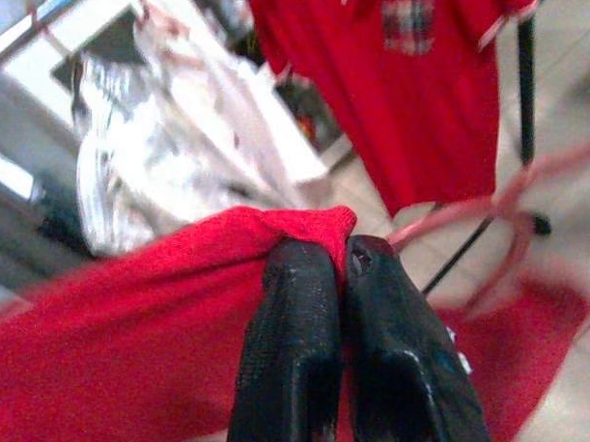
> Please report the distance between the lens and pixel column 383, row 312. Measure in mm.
65 millimeters
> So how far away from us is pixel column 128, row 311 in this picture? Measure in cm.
11.3 centimeters
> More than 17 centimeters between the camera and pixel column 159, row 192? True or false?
true
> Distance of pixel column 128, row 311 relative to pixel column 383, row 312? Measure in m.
0.079 meters
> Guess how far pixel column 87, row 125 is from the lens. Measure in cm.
44.5 centimeters
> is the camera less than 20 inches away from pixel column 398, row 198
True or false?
false
